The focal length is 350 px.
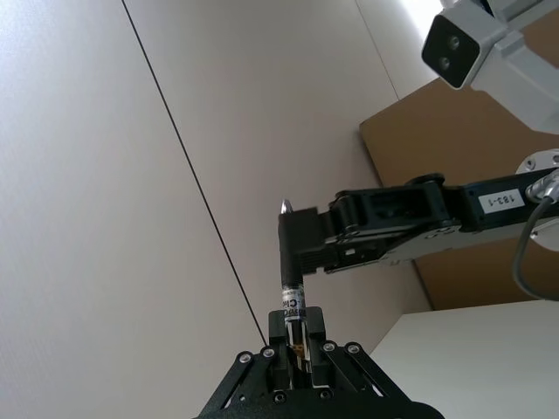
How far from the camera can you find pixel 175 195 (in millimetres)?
525

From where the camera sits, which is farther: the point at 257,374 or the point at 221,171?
the point at 221,171

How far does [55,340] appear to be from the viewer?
36.8 cm

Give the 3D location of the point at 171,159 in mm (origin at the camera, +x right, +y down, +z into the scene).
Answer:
(-171, -70, 537)

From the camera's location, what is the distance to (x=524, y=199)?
16.9 cm

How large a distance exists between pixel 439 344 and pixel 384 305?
0.544 feet

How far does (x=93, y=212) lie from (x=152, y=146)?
0.137 metres

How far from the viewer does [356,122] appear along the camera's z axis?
960 millimetres

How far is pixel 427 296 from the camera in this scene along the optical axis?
3.203ft

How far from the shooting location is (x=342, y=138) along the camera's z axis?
89.3 centimetres

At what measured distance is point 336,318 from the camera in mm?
687

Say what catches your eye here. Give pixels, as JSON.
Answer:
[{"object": "pen", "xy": [288, 263]}]

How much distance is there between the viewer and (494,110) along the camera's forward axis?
0.740 m

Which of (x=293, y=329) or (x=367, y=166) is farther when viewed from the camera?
(x=367, y=166)

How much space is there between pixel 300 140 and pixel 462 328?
20.34 inches

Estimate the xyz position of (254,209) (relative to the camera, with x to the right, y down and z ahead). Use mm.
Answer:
(-48, 9, 627)

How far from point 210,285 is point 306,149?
39.0 cm

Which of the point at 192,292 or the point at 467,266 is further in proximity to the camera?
the point at 467,266
